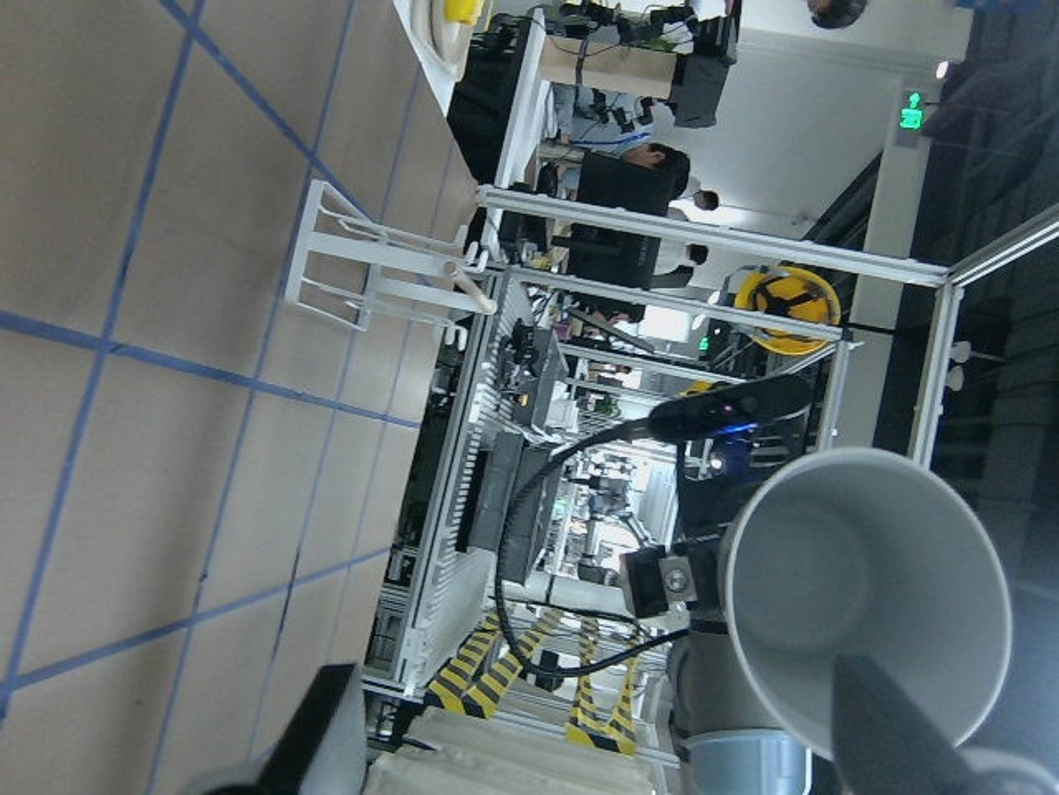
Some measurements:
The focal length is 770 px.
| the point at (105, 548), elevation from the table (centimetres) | 0.0 |
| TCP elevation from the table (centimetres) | 36.8 |
